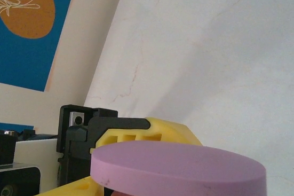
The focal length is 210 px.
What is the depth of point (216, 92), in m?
0.386
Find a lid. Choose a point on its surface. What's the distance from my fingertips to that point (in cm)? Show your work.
Where the fingertips would meet: at (125, 185), depth: about 9.4 cm
Lid: at (176, 175), depth: about 5.5 cm
Ahead = object depth - fingertip depth = 5.5 - 9.4 = -3.9 cm
Right of the fingertips: about 1.3 cm
Down from the fingertips: about -1.7 cm
Straight-line distance = sqrt(ahead^2 + right^2 + down^2) = sqrt((-3.9)^2 + 1.3^2 + (-1.7)^2) = 4.4 cm
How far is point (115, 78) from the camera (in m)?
0.621
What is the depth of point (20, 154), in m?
0.124
